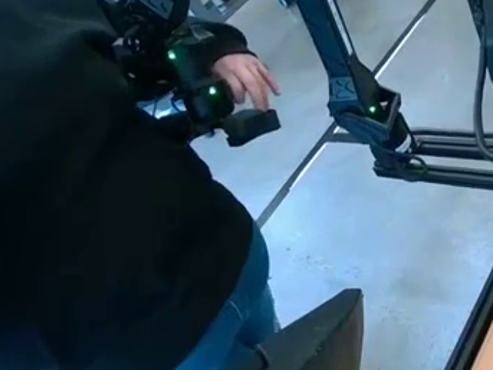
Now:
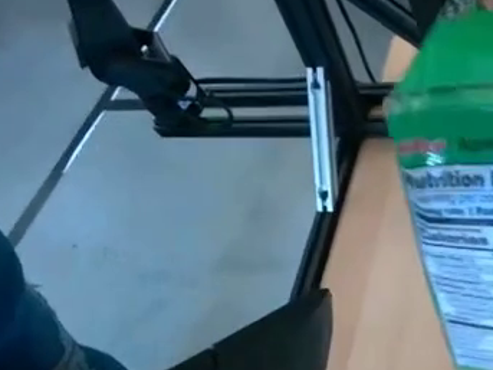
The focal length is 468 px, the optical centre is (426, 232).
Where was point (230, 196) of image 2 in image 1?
[414, 226]
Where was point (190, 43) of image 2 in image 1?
[402, 90]
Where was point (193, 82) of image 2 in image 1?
[409, 134]
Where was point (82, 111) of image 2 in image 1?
[311, 142]
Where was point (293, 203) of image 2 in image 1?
[468, 241]
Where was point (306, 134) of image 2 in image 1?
out of view
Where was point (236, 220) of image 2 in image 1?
[416, 249]
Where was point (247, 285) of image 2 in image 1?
[416, 310]
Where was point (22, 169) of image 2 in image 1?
[264, 183]
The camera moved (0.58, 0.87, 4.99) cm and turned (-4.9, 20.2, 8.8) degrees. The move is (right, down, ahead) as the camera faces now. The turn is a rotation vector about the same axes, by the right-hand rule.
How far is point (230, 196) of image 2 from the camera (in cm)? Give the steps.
In image 1: (414, 226)
Lens distortion: small
With the camera's turn undone = (414, 226) rotated by (4.9, -20.2, -8.8) degrees = (236, 199)
Parallax in x = 236 - 230 = 6 px, too small to triangulate
Depth ~ 169.7 cm
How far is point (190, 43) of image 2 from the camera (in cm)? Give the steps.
In image 1: (402, 90)
Lens distortion: small
With the camera's turn undone = (402, 90) rotated by (4.9, -20.2, -8.8) degrees = (194, 48)
Parallax in y = 48 - 43 = 5 px, too small to triangulate
Depth ~ 225.0 cm
